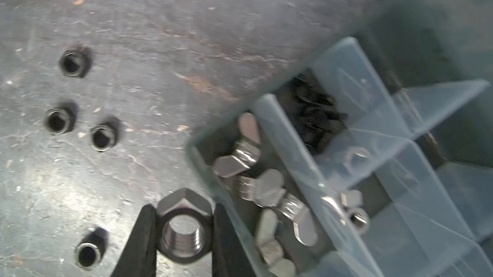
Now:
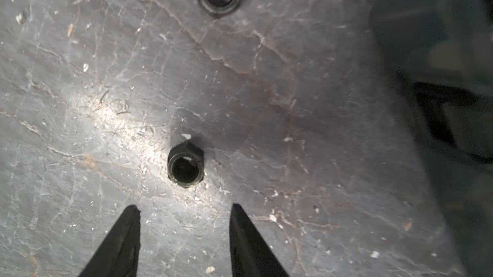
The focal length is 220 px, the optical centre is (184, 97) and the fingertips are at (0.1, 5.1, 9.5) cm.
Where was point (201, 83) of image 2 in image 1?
[99, 191]
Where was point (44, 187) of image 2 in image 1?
out of view
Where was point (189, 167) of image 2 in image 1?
[91, 253]
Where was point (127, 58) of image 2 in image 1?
[48, 179]
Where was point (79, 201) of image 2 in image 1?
out of view
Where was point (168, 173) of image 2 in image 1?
[76, 262]
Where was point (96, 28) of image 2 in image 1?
[27, 161]
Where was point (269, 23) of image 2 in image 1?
[137, 149]
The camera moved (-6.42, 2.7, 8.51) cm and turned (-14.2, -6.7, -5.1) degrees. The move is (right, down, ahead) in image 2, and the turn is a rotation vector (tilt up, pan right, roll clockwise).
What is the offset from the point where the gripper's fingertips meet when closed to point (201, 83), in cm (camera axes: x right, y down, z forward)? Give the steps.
Same point in image 1: (99, 191)
Lens distortion: small
Without the rotation = (99, 191) rotated by (14.2, 6.7, 5.1) degrees = (127, 124)
Shift in x = 127 - 201 = -74 px
Pixels from centre = 127 - 184 = -57 px
Depth = (focal length * move right - pixels from centre * move ahead) / shift = (220 * (-6.42) - (-57) * 8.51) / (-74) = (-1412.4 - (-485.07)) / (-74) = -927.33 / (-74) = 12.5 cm
Right of the camera = (x - centre x) * depth / focal length = (201 - 184) * 12.5 / 220 = 1.0 cm
Down from the camera = (y - centre y) * depth / focal length = (83 - 97) * 12.5 / 220 = -0.8 cm
Offset = (right, down, depth) - fingertips = (1.0, -0.8, 12.5) - (0.1, 5.1, 9.5) = (0.9, -5.9, 3.0) cm
Between the fingers? no
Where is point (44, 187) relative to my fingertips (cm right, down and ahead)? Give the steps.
Same point in image 1: out of view, so can't triangulate
Depth ≈ 14.8 cm
Right of the camera ≈ -9.4 cm
Down from the camera ≈ 5.6 cm
Offset = (right, down, depth) - fingertips = (-9.4, 5.6, 14.8) - (0.1, 5.1, 9.5) = (-9.5, 0.5, 5.3) cm
Between the fingers? no
